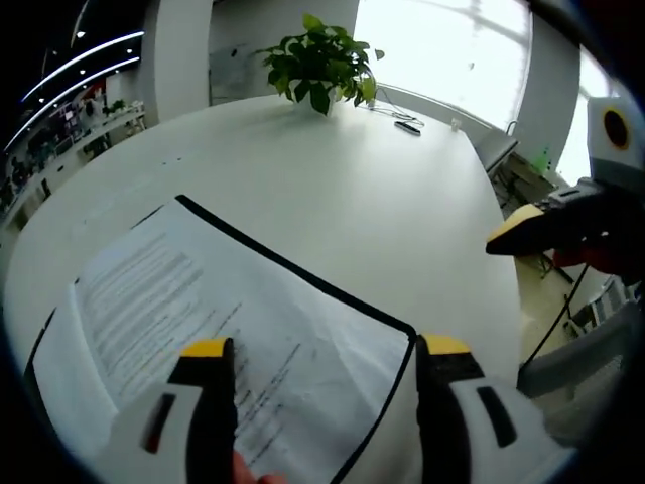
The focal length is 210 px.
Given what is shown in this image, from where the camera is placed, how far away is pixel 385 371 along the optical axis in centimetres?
11.3

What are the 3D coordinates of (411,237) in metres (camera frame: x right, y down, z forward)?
(0.100, -0.005, 0.232)

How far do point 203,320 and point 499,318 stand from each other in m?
0.278

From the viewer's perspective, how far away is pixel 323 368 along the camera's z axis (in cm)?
11.4

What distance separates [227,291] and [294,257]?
6.9 cm

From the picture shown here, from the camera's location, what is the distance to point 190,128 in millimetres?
483

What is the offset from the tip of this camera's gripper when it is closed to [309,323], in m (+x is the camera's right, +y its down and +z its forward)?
(-0.014, -0.004, 0.021)

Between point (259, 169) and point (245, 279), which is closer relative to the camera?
point (245, 279)

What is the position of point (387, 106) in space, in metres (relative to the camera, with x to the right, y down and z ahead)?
(0.412, -0.897, 1.157)

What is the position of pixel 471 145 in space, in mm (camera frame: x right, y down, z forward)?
(734, -484, 803)

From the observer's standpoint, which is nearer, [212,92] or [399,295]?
[399,295]

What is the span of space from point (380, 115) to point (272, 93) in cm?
208.1

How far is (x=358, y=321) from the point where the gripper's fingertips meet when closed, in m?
0.033

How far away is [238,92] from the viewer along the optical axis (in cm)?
228.2

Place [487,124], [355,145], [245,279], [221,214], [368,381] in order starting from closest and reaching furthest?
[368,381], [245,279], [221,214], [355,145], [487,124]

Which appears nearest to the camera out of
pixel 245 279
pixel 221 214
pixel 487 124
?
pixel 245 279

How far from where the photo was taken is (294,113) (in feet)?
2.049

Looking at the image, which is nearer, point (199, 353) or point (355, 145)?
point (199, 353)

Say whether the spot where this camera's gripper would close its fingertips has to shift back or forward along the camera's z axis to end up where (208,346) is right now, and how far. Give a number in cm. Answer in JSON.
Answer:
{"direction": "back", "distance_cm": 3.1}

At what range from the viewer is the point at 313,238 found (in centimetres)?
21.1

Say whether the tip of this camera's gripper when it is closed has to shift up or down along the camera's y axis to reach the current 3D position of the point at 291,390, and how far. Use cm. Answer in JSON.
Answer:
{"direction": "down", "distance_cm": 3.0}

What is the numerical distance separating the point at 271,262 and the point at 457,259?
8.03 inches

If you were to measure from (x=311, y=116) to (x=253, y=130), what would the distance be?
0.241 metres

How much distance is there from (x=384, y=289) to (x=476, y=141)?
2.198 meters

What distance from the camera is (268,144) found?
0.383 meters

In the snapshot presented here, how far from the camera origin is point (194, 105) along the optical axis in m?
1.858

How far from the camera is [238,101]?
84.7cm
